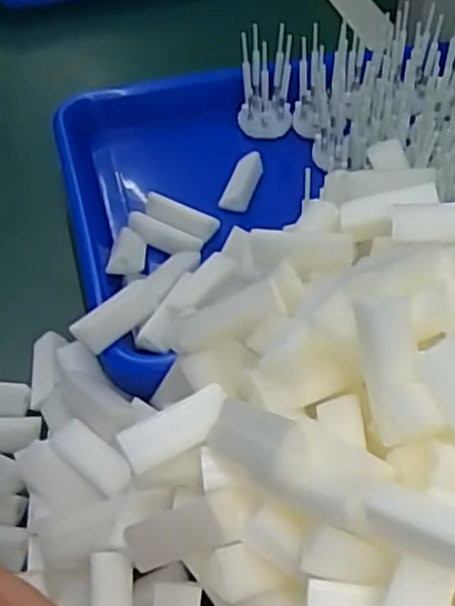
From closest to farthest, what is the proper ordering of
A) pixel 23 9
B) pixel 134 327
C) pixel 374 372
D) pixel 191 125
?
pixel 374 372, pixel 134 327, pixel 191 125, pixel 23 9

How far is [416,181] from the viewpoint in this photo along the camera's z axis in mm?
329

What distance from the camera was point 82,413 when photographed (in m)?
0.34

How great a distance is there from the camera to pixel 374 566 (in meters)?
0.22

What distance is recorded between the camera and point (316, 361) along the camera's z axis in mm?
267

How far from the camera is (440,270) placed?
0.872ft

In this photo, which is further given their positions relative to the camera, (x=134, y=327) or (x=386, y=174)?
(x=134, y=327)

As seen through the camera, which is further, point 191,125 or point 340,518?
point 191,125

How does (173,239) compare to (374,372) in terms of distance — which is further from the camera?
(173,239)

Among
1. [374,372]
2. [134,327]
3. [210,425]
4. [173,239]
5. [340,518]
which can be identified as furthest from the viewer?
[173,239]

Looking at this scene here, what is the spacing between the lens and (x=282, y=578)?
249mm

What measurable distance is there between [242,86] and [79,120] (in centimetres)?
11.9

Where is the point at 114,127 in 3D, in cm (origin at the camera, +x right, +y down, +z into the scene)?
(-8.0, -12.6, 50.1)

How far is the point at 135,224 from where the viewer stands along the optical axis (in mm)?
432

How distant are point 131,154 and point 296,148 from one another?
119 mm

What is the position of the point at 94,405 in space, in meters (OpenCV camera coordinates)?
(-0.063, 0.049, 0.337)

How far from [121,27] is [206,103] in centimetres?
26.2

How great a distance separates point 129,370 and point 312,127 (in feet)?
0.81

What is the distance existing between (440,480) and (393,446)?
0.066ft

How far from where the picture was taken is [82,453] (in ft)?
1.07

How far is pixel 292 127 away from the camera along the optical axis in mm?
509

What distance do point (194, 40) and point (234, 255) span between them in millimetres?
403

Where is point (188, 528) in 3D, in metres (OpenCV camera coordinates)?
(-0.014, 0.082, 0.256)
